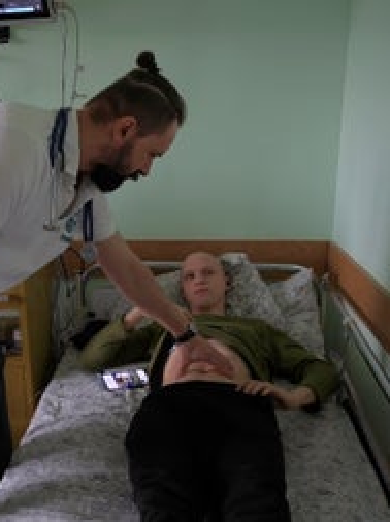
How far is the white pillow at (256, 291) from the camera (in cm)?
241.8
